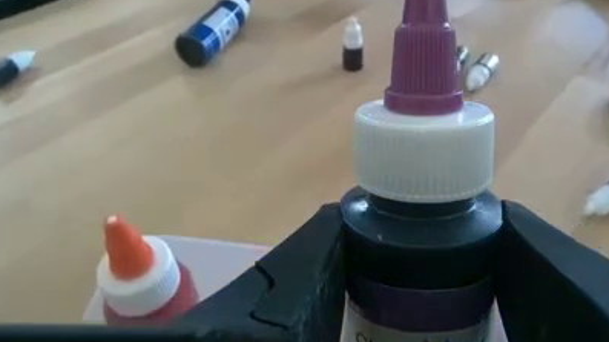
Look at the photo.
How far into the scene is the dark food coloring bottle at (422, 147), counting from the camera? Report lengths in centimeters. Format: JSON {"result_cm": 8.5}
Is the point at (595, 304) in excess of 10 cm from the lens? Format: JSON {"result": false}
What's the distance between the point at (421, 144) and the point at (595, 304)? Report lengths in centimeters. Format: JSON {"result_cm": 3.7}
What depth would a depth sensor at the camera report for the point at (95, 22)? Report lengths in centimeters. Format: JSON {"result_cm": 54.7}
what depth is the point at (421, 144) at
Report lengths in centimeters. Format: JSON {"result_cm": 8.5}
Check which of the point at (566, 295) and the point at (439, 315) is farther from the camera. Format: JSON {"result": "point at (439, 315)"}
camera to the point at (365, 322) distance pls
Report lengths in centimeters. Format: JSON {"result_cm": 9.5}
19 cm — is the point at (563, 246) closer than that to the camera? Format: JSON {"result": true}
